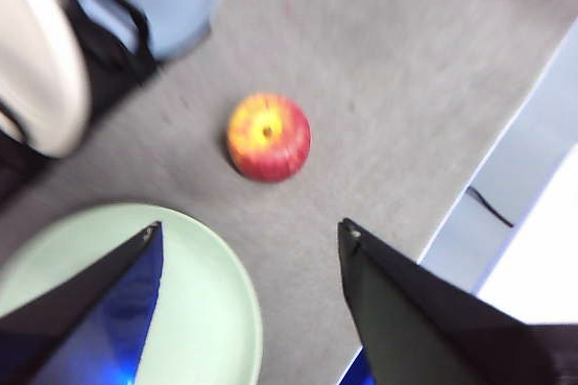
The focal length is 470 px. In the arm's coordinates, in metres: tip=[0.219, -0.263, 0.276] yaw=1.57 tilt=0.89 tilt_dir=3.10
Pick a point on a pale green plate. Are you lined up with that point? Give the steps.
Pale green plate: at (203, 345)
Going straight down, the gripper lands at: (235, 352)
Gap right in the image ≈ -0.023 m
Gap up in the image ≈ 0.004 m
Image right, in the arm's axes = (cos(yaw), sin(yaw)) = (cos(1.57), sin(1.57)) = (0.001, 1.000)
Image up, in the arm's axes = (-sin(yaw), cos(yaw)) = (-1.000, 0.001)
Move = gap right × image right + gap up × image up = -0.023 × (0.001, 1.000) + 0.004 × (-1.000, 0.001) = (-0.004, -0.023) m
Goal = tip + move = (0.219, -0.263) + (-0.004, -0.023) = (0.215, -0.286) m
Length of the move = √((-0.004)² + (-0.023)²) = 0.023 m
Lined up (within 0.02 m)? 0.023 ≥ 0.02, so no
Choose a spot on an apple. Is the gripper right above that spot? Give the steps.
Apple: at (268, 126)
Going straight down, the gripper lands at: (235, 352)
Gap right in the image ≈ 0.023 m
Gap up in the image ≈ 0.159 m
Image right, in the arm's axes = (cos(yaw), sin(yaw)) = (cos(1.57), sin(1.57)) = (0.001, 1.000)
Image up, in the arm's axes = (-sin(yaw), cos(yaw)) = (-1.000, 0.001)
Move = gap right × image right + gap up × image up = 0.023 × (0.001, 1.000) + 0.159 × (-1.000, 0.001) = (-0.159, 0.023) m
Goal = tip + move = (0.219, -0.263) + (-0.159, 0.023) = (0.060, -0.240) m
Length of the move = √((-0.159)² + 0.023²) = 0.161 m
Lined up (within 0.02 m)? 0.161 ≥ 0.02, so no
